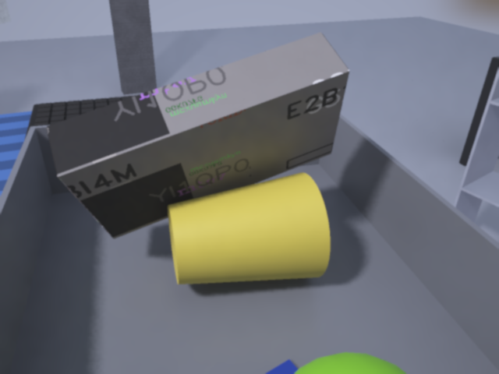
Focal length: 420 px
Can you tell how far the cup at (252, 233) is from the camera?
~0.277 meters.
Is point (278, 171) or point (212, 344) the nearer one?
Point (212, 344).
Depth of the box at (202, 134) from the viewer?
~0.253 meters.
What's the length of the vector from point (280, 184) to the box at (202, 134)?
~0.075 meters.
